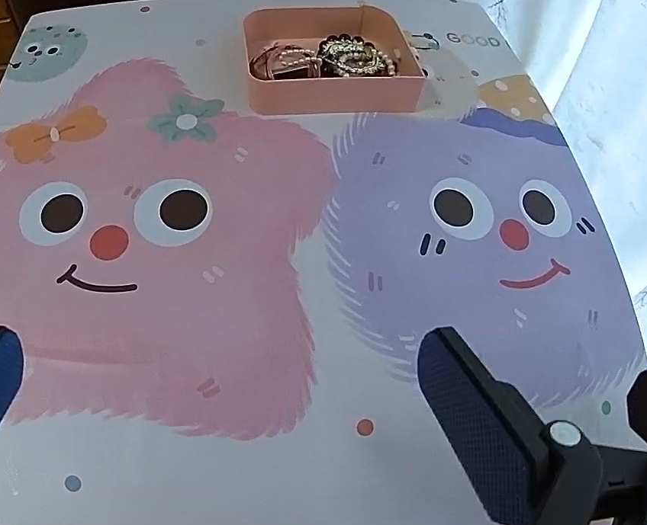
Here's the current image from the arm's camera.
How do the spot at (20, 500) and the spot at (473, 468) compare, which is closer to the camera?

Closer: the spot at (473, 468)

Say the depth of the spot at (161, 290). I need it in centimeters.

It's roughly 36 centimetres from the lens.

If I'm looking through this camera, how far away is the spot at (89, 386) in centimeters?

Around 31 centimetres.

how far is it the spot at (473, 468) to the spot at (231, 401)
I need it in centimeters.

Around 26 centimetres.

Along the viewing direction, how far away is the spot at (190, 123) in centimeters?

Estimated at 43 centimetres.

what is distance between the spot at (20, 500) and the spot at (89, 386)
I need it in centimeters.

Looks like 11 centimetres.

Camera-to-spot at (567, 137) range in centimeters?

It's about 50 centimetres away.

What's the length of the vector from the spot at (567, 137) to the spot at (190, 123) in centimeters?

Around 43 centimetres, point to point.

